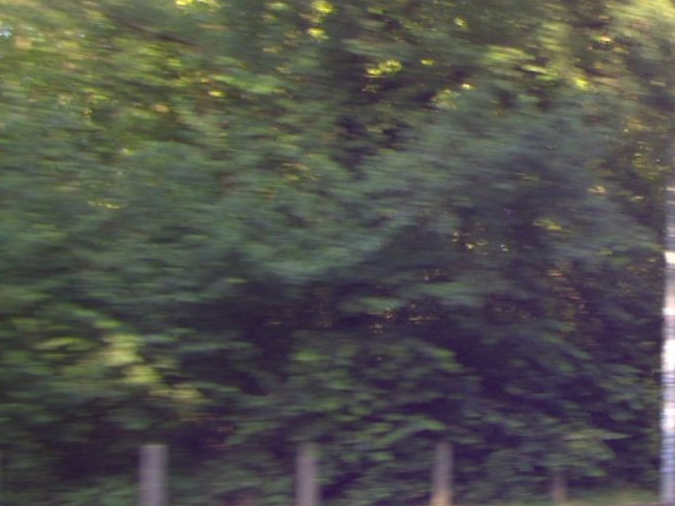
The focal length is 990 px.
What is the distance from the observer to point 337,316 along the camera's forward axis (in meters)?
13.1

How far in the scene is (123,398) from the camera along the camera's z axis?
11446mm

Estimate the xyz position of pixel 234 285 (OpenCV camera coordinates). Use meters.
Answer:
(-1.08, 0.35, 11.45)

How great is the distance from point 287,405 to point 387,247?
2.23m

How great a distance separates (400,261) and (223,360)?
273 cm

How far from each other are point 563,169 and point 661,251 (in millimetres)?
5191

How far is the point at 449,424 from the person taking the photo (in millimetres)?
12098

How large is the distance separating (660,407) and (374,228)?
4843mm

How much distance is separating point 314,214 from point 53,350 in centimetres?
306

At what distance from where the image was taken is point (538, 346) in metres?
12.2

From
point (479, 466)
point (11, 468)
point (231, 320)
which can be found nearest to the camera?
point (11, 468)

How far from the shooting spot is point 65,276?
11.6 m

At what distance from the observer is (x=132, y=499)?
443 inches

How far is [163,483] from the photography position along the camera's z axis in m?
12.2

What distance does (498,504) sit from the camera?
1188 centimetres

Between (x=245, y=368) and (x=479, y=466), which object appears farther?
(x=479, y=466)

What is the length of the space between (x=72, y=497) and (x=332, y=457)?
2953mm

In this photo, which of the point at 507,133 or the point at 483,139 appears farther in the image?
the point at 507,133

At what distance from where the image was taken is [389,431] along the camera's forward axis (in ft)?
38.0

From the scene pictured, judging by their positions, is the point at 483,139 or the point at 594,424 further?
the point at 594,424

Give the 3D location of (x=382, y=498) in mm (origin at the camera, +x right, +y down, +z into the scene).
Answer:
(543, 2866, 12036)

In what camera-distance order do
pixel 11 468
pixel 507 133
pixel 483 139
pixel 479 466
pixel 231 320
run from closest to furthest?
pixel 483 139 → pixel 507 133 → pixel 11 468 → pixel 231 320 → pixel 479 466

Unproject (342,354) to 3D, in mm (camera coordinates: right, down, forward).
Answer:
(73, 1104, 11529)
